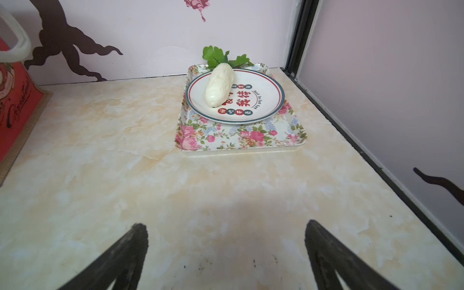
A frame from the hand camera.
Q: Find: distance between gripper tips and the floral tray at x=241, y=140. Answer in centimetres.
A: 19.3
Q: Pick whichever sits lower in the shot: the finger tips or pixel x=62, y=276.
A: pixel x=62, y=276
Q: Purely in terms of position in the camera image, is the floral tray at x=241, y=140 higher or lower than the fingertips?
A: higher
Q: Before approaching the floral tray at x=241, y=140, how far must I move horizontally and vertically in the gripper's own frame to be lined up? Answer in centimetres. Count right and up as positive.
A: [2.4, -3.9]
